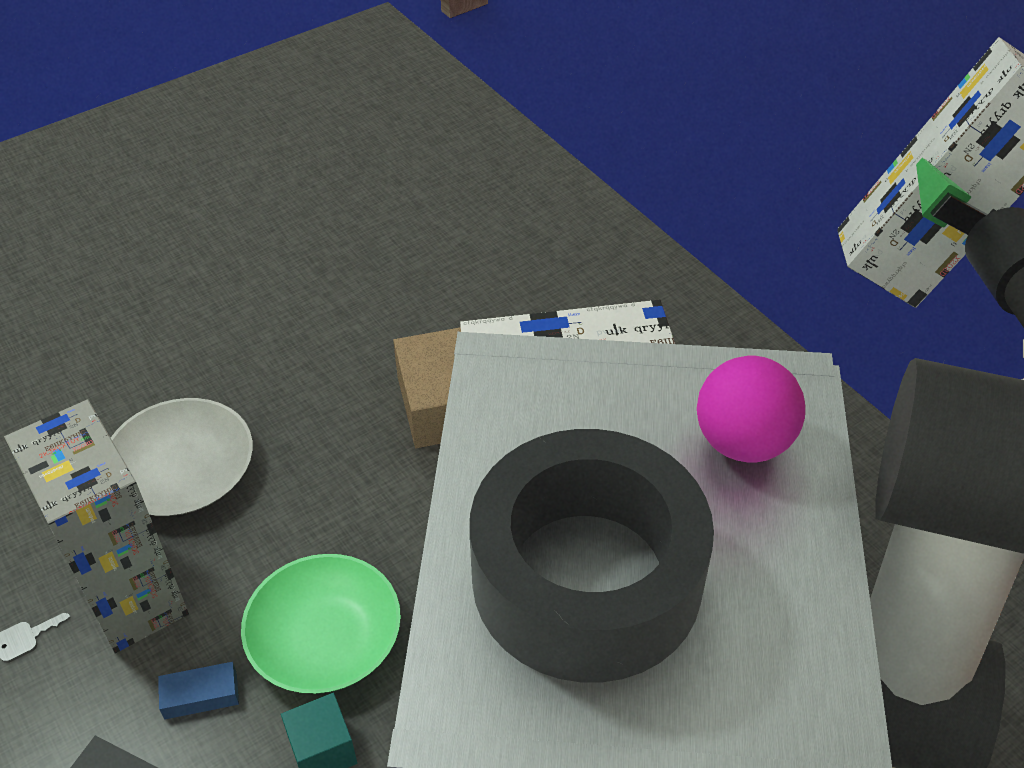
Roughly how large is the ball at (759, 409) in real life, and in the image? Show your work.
True span ≈ 5.6 cm
Edge pixels: (696, 409), (805, 409)
Span in the image = 805 − 696 = 109 px
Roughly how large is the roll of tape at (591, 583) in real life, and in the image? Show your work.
True span ≈ 12.3 cm
Edge pixels: (591, 429), (591, 681)
Span in the image = 681 − 429 = 252 px
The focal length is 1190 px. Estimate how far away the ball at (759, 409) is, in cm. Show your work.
Depth = focal length × true span ÷ span in the image = 1190 × 5.6 ÷ 109 = 61.1 cm
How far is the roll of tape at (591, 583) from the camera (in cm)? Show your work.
Depth = focal length × true span ÷ span in the image = 1190 × 12.3 ÷ 252 = 58.1 cm
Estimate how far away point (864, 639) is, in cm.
57.1
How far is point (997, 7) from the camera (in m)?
3.087
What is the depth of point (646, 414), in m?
0.666
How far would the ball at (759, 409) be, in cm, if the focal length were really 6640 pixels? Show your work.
Depth = focal length × true span ÷ span in the image = 6640 × 5.6 ÷ 109 = 341.1 cm
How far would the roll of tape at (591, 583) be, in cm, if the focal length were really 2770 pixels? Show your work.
Depth = focal length × true span ÷ span in the image = 2770 × 12.3 ÷ 252 = 135.2 cm
